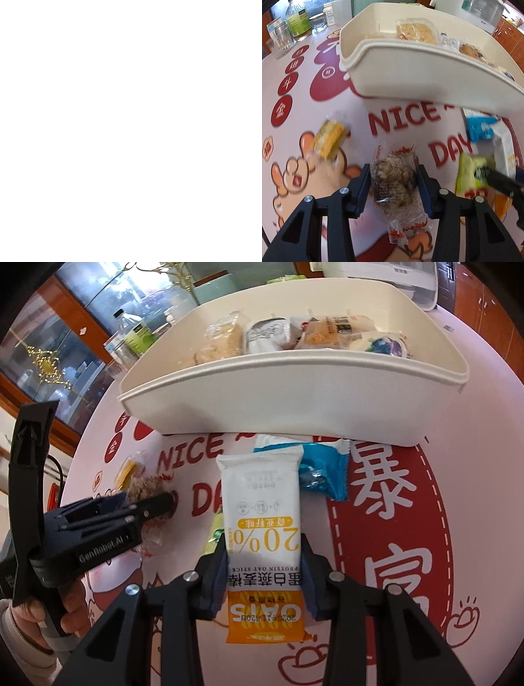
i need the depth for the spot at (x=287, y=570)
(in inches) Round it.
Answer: 4
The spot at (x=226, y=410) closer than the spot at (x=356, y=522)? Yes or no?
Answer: no
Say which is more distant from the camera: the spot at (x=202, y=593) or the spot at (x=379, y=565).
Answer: spot at (x=379, y=565)
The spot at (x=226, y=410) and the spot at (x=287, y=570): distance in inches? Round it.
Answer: 5
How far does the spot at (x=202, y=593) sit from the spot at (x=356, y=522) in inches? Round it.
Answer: 4
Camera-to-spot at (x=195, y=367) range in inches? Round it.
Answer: 4
